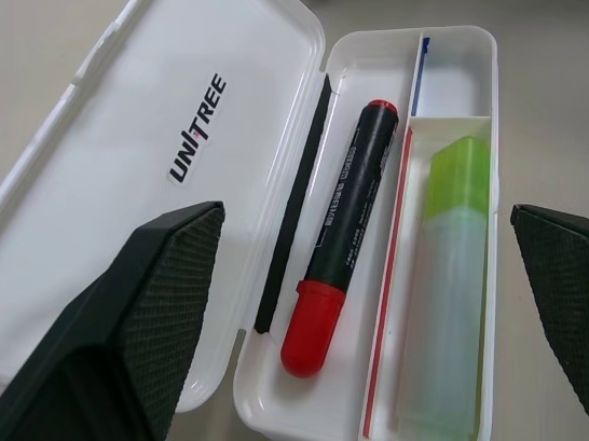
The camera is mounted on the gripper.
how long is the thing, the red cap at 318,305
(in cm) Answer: 3.1 cm
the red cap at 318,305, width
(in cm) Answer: 1.4 cm
